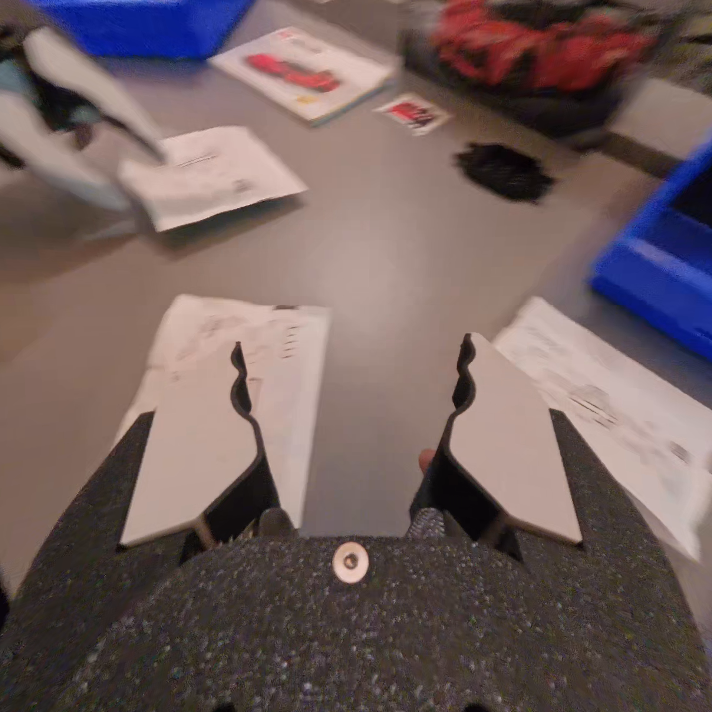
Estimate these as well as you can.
| the spot at pixel (190, 7)/the spot at pixel (350, 42) farther from lens | The spot at pixel (350, 42). |
| lens-to-spot at pixel (9, 71) distance | 20.9 centimeters. |
| the spot at pixel (56, 331) observed depth | 21.7 centimeters. |
